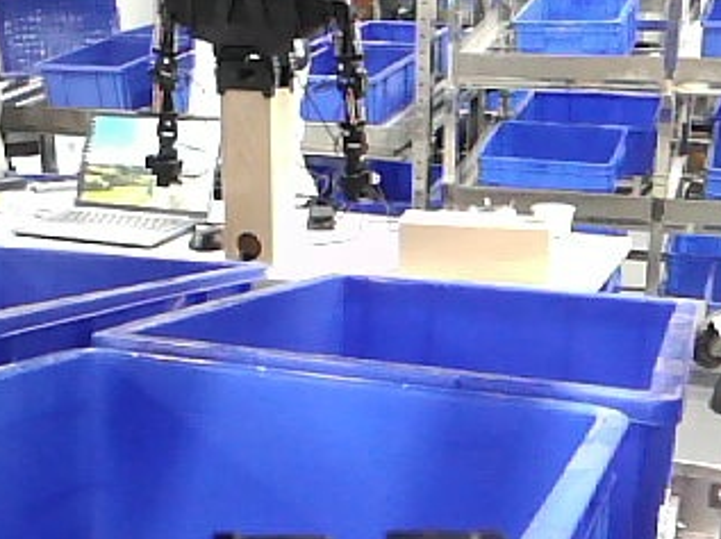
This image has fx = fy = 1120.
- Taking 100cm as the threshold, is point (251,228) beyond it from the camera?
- Yep
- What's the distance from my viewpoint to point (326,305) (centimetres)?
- Around 102.4cm
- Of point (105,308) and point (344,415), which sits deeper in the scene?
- Point (105,308)
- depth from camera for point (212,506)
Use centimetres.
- Around 63.2cm
